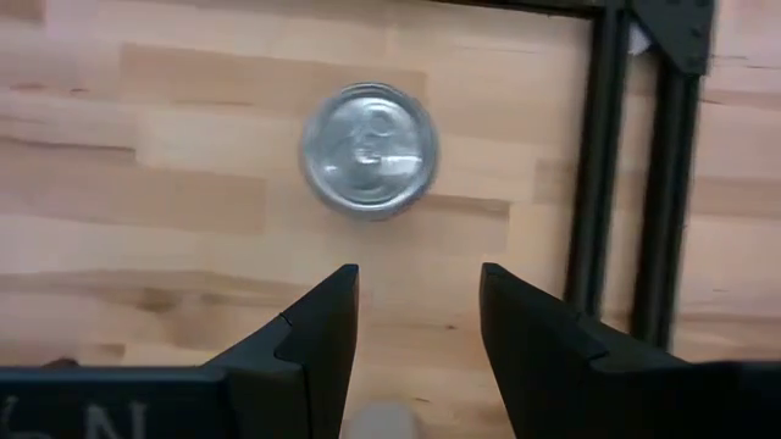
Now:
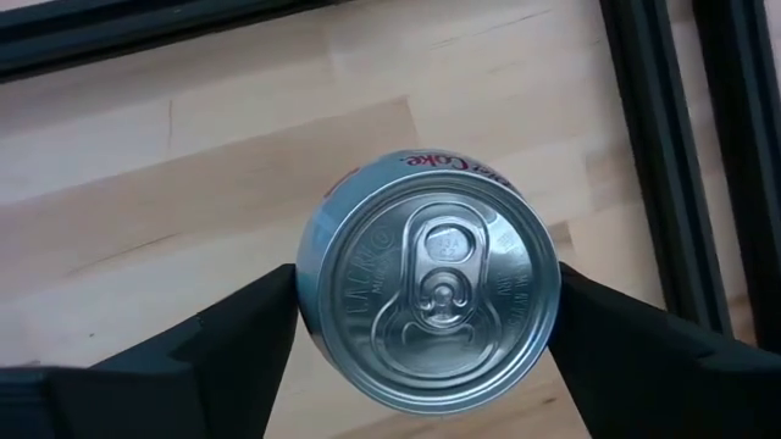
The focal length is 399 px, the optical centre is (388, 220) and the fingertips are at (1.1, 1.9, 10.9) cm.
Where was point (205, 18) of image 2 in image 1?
out of view
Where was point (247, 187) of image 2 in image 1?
[304, 91]
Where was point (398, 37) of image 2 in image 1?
[433, 33]
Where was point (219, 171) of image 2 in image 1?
[290, 74]
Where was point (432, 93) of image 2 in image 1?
[446, 78]
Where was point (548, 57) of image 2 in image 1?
[536, 84]
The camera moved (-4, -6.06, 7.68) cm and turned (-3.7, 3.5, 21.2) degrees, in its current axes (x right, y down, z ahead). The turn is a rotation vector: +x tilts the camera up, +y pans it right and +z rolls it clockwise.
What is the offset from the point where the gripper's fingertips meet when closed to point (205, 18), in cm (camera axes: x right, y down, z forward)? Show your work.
Match in image 1: out of view, so can't triangulate
Depth by eye: about 17.8 cm
Right of the camera: about -8.3 cm
Down from the camera: about -9.1 cm
From the fingertips = (right, down, depth) - fingertips = (-8.3, -9.1, 17.8) - (1.1, 1.9, 10.9) = (-9.4, -11.0, 6.9) cm
Would the fingertips close on that exact spot? no
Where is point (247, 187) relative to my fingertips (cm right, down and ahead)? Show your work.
Match in image 1: (304, 91)
Lens distortion: small
Corrected for the turn = (304, 91) rotated by (3.7, -3.5, -21.2) degrees = (229, 105)
Disparity in y = 105 - 187 = -82 px
Pixels from centre = 105 - 220 = -115 px
Depth = (focal length * move down - pixels from centre * move ahead) / disparity = (399 * (-6.06) - (-115) * 7.68) / (-82) = (-2417.94 - (-883.2)) / (-82) = -1534.74 / (-82) = 18.7 cm
Right of the camera = (x - centre x) * depth / focal length = (247 - 388) * 18.7 / 399 = -6.6 cm
Down from the camera = (y - centre y) * depth / focal length = (187 - 220) * 18.7 / 399 = -1.5 cm
From the fingertips = (right, down, depth) - fingertips = (-6.6, -1.5, 18.7) - (1.1, 1.9, 10.9) = (-7.7, -3.4, 7.8) cm
Would the fingertips close on that exact spot? no
